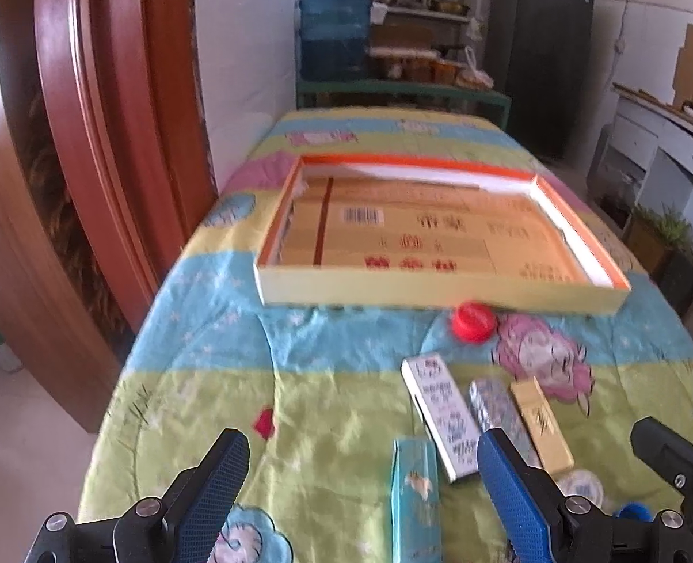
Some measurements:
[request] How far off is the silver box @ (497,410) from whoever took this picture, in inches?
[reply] 6.6 inches.
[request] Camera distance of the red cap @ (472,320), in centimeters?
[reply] 22.6 centimeters.
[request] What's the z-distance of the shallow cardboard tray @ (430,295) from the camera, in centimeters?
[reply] 24.3 centimeters.
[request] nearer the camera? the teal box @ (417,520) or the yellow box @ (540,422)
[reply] The teal box.
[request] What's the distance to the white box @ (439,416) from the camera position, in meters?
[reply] 0.174 meters.
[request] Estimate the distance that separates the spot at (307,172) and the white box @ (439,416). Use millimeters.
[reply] 333 millimeters.
